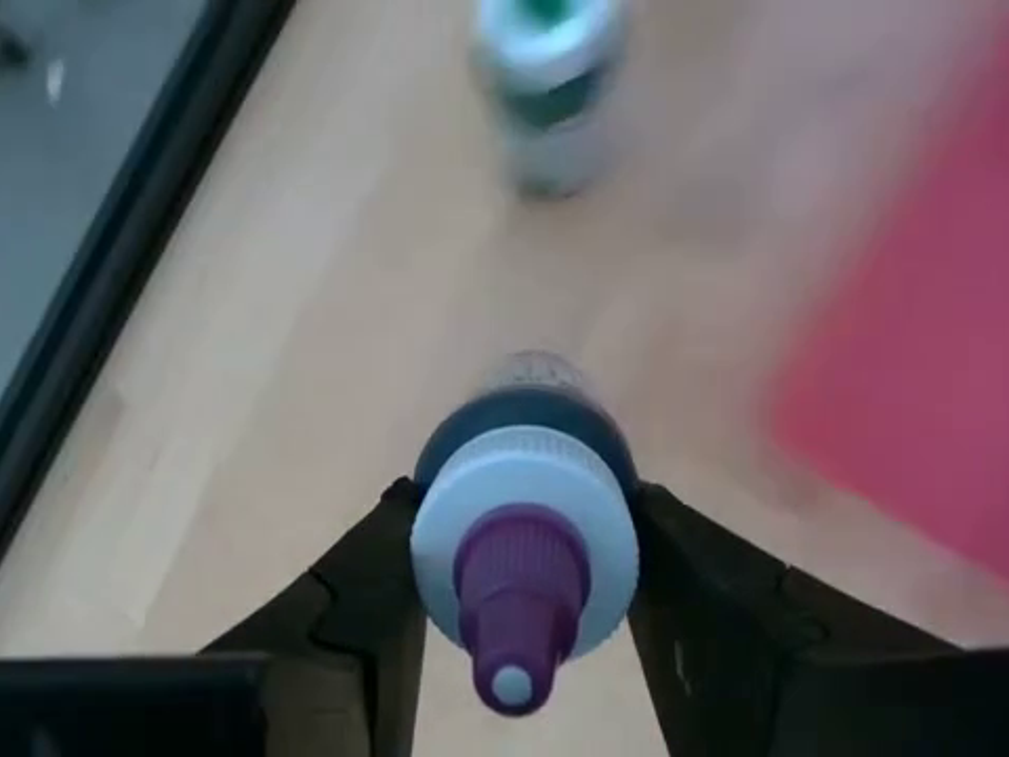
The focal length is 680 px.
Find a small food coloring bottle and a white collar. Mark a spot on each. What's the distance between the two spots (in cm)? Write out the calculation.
Small food coloring bottle: pixel (526, 526), depth ≈ 7.8 cm
White collar: pixel (440, 564), depth ≈ 8.3 cm
Difference in the image plane ≈ 1.2 cm
Depth difference = 8.3 − 7.8 = 0.5 cm
Straight-line distance = √(difference in the image plane² + depth difference²) = √(1.2² + 0.5²) = 1.3 cm
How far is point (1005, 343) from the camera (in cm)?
21.3
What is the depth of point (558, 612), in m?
0.07
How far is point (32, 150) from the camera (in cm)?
115.8
